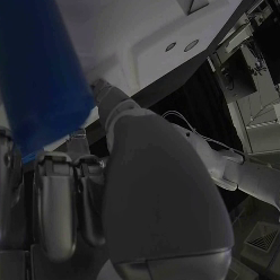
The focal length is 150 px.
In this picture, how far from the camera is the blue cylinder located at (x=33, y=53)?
About 0.7 inches from the camera.
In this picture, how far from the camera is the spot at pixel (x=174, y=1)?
About 3.8 inches from the camera.
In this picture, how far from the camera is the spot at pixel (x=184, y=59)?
About 9.4 inches from the camera.
